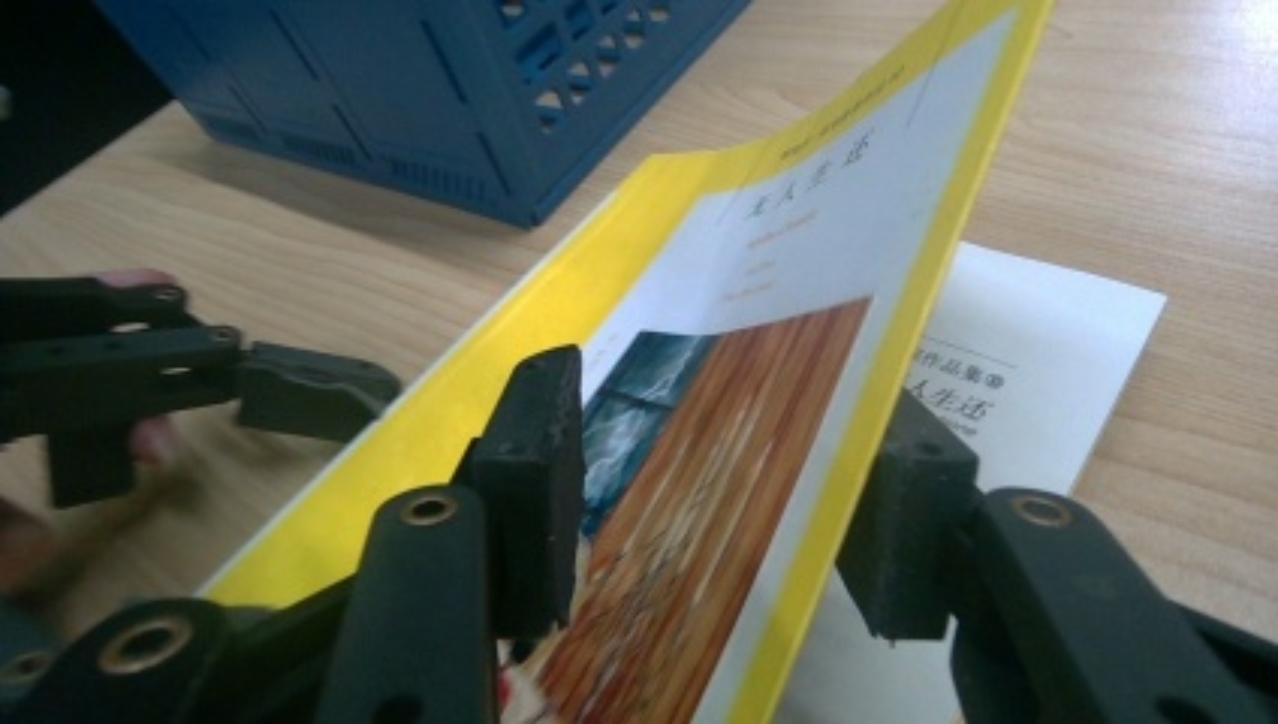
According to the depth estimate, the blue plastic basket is 20.4 cm from the camera.
